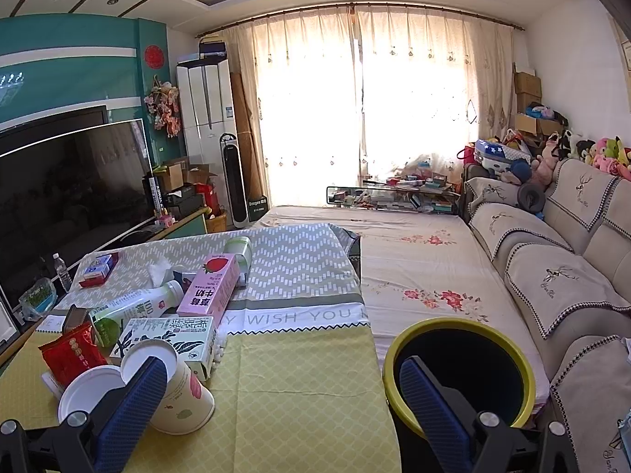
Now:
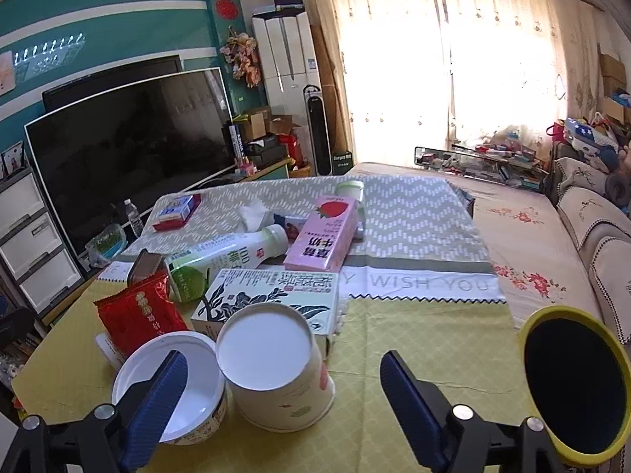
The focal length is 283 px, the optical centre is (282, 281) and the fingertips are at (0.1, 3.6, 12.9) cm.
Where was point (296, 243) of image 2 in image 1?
[186, 295]
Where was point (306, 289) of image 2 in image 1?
[189, 330]
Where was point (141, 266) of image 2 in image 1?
[71, 319]
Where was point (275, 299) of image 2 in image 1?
[165, 339]
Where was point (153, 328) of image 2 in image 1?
[83, 365]
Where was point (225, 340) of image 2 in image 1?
[126, 367]
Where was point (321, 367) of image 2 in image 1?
[191, 380]
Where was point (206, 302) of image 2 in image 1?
[119, 344]
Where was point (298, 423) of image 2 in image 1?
[187, 425]
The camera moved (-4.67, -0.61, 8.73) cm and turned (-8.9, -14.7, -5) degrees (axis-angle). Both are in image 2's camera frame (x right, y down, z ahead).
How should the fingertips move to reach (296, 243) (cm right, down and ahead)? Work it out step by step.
Match in image 1: (186, 295)
Lens distortion: too large to triangulate
Estimated depth ≈ 30.7 cm
Right of the camera = (x − centre x) × depth / focal length = (296 − 282) × 30.7 / 283 = 1.5 cm
Down from the camera = (y − centre y) × depth / focal length = (243 − 281) × 30.7 / 283 = -4.1 cm
Offset = (right, down, depth) − fingertips = (1.5, -4.1, 30.7) − (0.1, 3.6, 12.9) = (1.4, -7.7, 17.8) cm
Between the fingers? no
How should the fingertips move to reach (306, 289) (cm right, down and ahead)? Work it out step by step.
Match in image 1: (189, 330)
Lens distortion: too large to triangulate
Estimated depth ≈ 23.9 cm
Right of the camera = (x − centre x) × depth / focal length = (306 − 282) × 23.9 / 283 = 2.0 cm
Down from the camera = (y − centre y) × depth / focal length = (289 − 281) × 23.9 / 283 = 0.7 cm
Offset = (right, down, depth) − fingertips = (2.0, 0.7, 23.9) − (0.1, 3.6, 12.9) = (1.9, -2.9, 11.0) cm
Between the fingers? no
